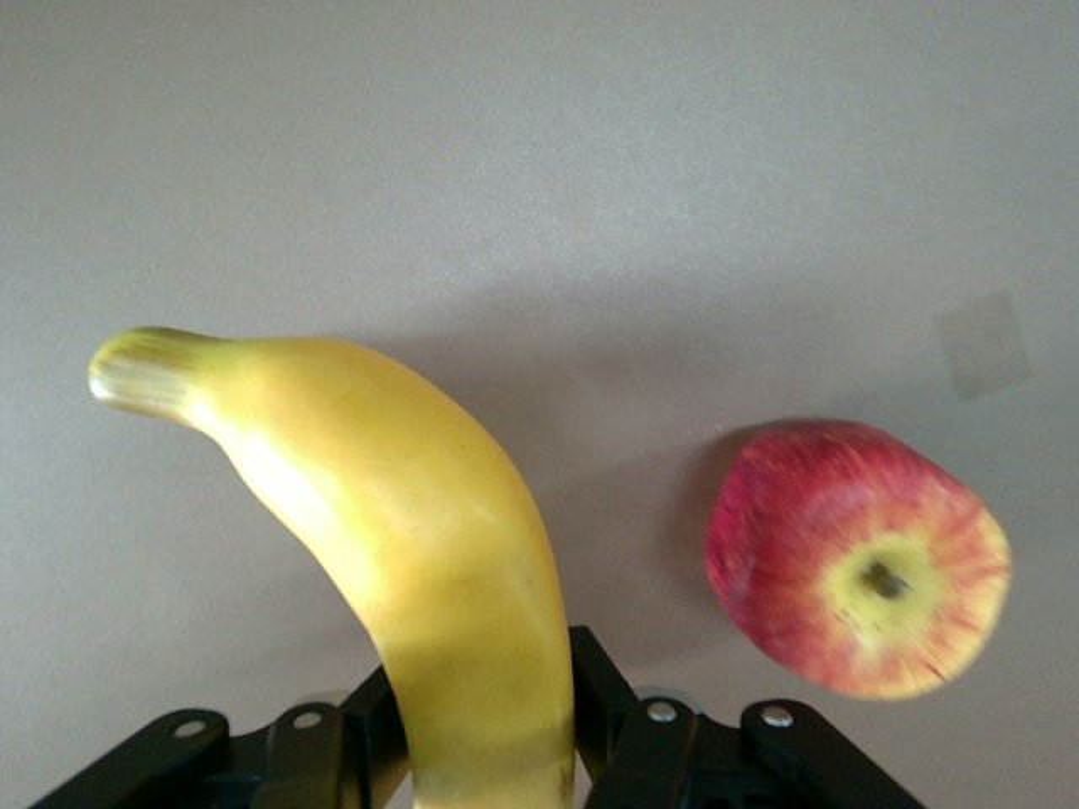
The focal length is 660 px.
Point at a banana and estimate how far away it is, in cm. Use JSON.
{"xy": [407, 501], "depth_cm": 10.6}
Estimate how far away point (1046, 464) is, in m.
0.209
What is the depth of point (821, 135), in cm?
19.2
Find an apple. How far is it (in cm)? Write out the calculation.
Pixel: (860, 563)
Endpoints: (790, 669), (915, 451)
Span in pixels = √((915 - 790)² + (669 - 451)²) = 251 px
Real span ≈ 6.2 cm
Depth = focal length · real span / span in pixels = 660 · 6.2 / 251 = 16.3 cm
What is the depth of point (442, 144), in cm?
19.3
